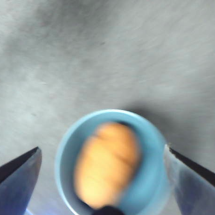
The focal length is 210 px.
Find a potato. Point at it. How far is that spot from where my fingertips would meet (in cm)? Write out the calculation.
Where the fingertips would meet: pixel (105, 151), depth: about 13.4 cm
Potato: pixel (106, 163), depth: about 21.5 cm
Ahead = object depth - fingertip depth = 21.5 - 13.4 = 8.1 cm
Right of the fingertips: about 0.1 cm
Down from the fingertips: about 2.8 cm
Straight-line distance = sqrt(ahead^2 + right^2 + down^2) = sqrt(8.1^2 + 0.1^2 + 2.8^2) = 8.6 cm
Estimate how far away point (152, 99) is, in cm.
27.3
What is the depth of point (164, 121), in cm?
26.4
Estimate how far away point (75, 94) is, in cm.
31.0
